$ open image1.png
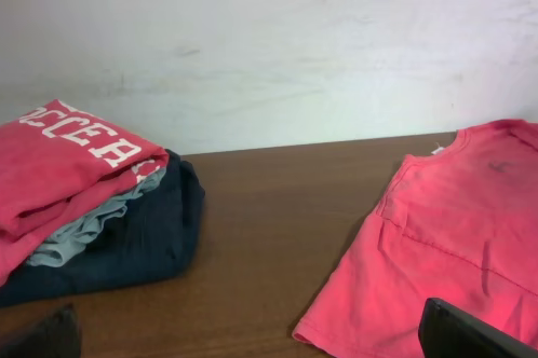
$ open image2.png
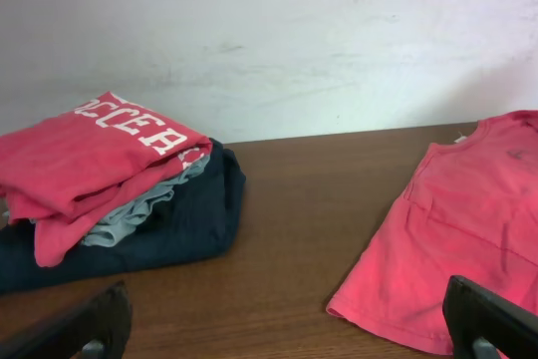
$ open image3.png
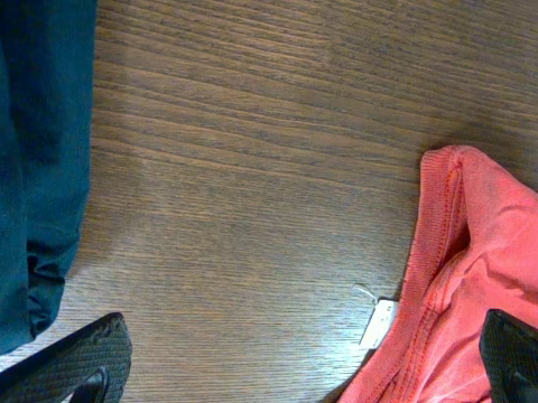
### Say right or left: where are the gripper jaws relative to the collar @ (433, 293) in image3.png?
Left

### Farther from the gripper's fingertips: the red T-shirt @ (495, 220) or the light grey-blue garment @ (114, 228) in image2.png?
The red T-shirt

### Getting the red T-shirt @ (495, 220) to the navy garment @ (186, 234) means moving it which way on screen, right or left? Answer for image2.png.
Left

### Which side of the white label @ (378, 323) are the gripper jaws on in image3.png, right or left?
Left

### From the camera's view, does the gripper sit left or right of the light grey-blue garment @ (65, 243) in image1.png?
Right

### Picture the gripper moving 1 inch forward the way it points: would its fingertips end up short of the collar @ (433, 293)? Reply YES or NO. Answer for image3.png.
YES

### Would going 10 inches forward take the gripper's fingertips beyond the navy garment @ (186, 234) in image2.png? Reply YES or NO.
YES

